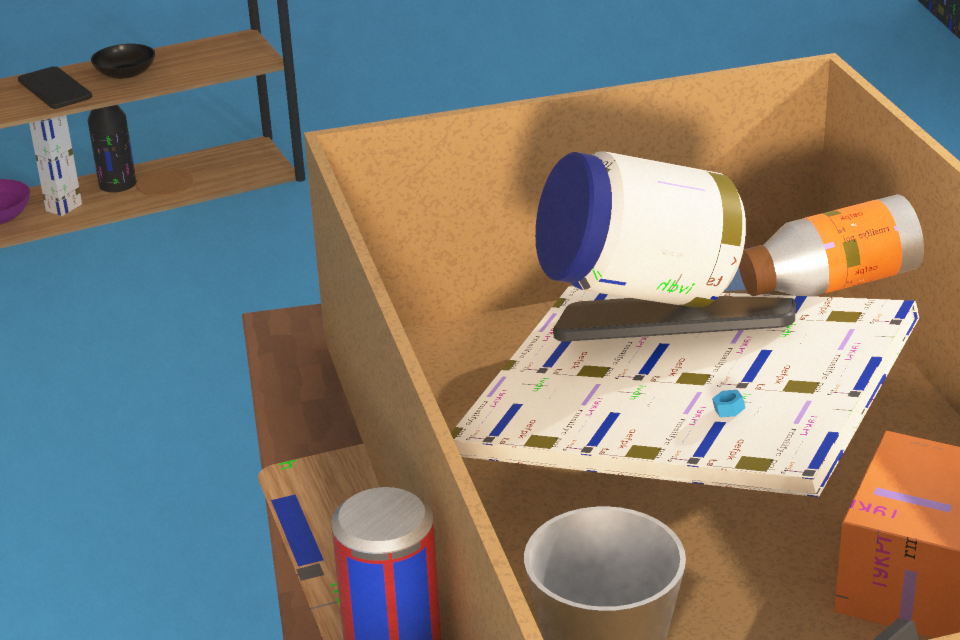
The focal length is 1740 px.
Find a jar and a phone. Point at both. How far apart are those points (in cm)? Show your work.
Jar: at (640, 228), depth ≈ 103.2 cm
Phone: at (671, 317), depth ≈ 108.4 cm
Offset in the image plane ≈ 5.8 cm
Depth offset = 108.4 - 103.2 = 5.2 cm
Total distance = √(offset in the image plane² + depth offset²) = √(5.8² + 5.2²) = 7.8 cm
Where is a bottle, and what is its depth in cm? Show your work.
Location: (836, 250)
Opposite edges: (740, 274), (920, 228)
Apparent span = √((920 - 740)² + (274 - 228)²) = 186 px
True span ≈ 11.5 cm
Depth = focal length × true span / apparent span = 1740 × 11.5 / 186 = 107.6 cm
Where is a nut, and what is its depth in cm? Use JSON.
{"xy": [728, 403], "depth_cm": 100.5}
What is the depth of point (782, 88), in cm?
128.6
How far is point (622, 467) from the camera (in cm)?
101.7
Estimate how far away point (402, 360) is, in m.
0.962
